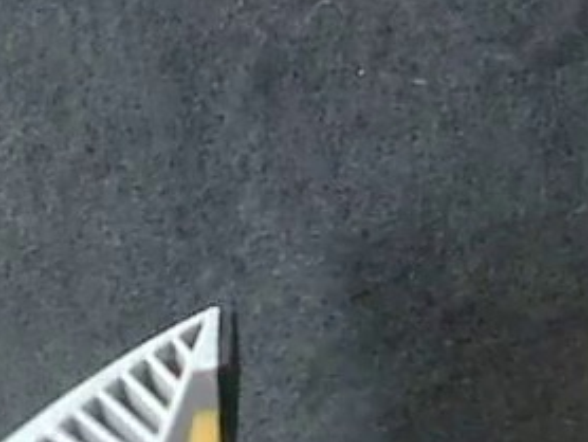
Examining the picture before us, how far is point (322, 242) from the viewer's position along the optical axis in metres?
0.151

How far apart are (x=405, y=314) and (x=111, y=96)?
6.3 cm

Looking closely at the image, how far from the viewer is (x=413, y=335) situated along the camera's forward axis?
0.476ft

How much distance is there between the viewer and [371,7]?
0.495 feet

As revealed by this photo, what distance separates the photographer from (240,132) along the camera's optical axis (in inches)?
6.16

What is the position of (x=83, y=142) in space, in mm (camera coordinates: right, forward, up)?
(-37, 166, 14)

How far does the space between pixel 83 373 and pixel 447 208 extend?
6.7cm

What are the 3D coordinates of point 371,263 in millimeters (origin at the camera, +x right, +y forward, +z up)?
(12, 148, -6)

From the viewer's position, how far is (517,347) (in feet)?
0.460

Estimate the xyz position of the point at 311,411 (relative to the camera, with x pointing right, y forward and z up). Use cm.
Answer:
(0.3, 14.9, -2.9)

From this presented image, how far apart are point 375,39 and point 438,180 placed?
0.081 ft

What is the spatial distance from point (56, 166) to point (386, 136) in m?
0.059

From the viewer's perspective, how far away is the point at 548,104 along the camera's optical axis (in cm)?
14.1

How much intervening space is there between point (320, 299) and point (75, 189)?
48 millimetres

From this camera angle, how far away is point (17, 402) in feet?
0.546

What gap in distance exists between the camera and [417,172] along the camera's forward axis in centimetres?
14.7

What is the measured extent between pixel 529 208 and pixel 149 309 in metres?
0.063

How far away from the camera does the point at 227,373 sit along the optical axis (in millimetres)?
119
